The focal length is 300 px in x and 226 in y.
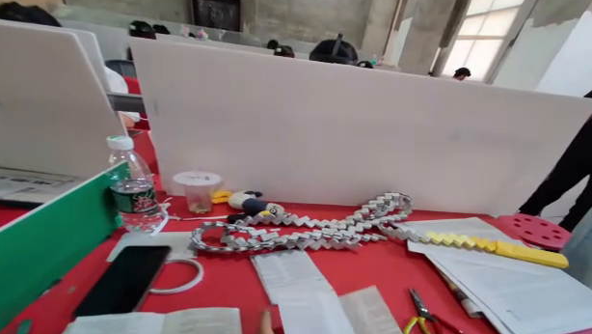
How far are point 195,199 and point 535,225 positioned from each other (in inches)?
54.82

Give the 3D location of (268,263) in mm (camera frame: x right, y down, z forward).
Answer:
(-49, 223, 500)

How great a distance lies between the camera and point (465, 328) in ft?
1.199

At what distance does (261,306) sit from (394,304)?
8.00 inches

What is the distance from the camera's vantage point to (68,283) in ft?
1.425

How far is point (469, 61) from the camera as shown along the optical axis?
501.5 cm

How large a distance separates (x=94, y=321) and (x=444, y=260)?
0.558 metres

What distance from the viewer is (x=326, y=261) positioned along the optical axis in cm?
51.8

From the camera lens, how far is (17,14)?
3.435ft

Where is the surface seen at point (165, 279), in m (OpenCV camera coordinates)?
(-0.200, 0.230, 0.449)

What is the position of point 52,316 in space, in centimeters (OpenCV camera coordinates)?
(-30.5, 24.9, 37.0)

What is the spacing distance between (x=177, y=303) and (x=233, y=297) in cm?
7.6

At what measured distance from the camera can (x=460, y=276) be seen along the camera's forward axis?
18.78 inches

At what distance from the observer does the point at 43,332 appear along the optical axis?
1.144ft

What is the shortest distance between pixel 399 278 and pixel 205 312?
316 millimetres

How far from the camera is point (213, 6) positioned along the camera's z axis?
6412 millimetres

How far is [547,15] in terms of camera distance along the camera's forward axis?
6.052 feet
